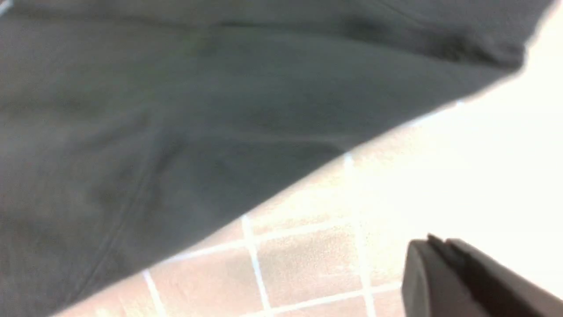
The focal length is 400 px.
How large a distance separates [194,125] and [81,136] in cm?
4.3

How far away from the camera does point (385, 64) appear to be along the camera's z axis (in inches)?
5.98

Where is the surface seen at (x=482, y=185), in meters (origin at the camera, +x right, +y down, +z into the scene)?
(0.084, 0.008, 0.173)

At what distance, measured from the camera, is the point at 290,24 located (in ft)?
0.48

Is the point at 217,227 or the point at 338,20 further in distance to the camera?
the point at 217,227

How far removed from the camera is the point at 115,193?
16.2 centimetres

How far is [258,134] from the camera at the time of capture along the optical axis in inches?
6.25

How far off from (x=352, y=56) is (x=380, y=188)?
0.187ft

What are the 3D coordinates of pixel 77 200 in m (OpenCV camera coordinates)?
(-0.086, 0.014, 0.162)

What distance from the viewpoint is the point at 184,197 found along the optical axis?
0.540 feet

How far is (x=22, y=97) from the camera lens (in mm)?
147

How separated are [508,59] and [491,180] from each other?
5.1 cm

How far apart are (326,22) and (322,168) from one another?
0.06m

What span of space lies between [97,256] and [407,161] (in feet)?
0.45

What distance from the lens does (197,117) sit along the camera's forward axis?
0.508ft

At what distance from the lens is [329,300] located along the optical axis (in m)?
0.19

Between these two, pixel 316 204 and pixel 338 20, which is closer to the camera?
pixel 338 20

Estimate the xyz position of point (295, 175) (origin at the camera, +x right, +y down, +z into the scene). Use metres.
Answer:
(0.003, 0.004, 0.166)

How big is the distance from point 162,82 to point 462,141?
123 millimetres

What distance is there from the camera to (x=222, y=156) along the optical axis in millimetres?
161
